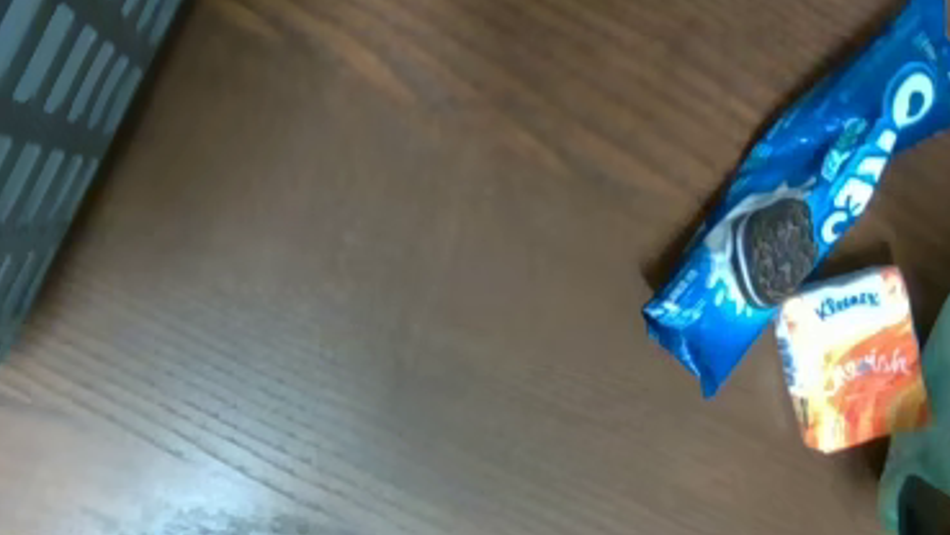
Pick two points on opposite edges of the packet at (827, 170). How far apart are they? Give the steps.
Physical size ≈ 17.6 cm
Edge pixels: (662, 344), (948, 44)
Size in pixels = √((948 - 662)² + (344 - 44)²) = 414 px
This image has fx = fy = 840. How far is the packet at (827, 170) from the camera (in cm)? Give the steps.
Distance = focal length × physical size / size in pixels = 840 × 17.6 / 414 = 35.7 cm
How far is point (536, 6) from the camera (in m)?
0.359
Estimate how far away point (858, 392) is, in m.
0.363
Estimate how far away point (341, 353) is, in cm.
36.3
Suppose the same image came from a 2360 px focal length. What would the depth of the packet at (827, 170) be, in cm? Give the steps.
Distance = focal length × physical size / size in pixels = 2360 × 17.6 / 414 = 100.3 cm
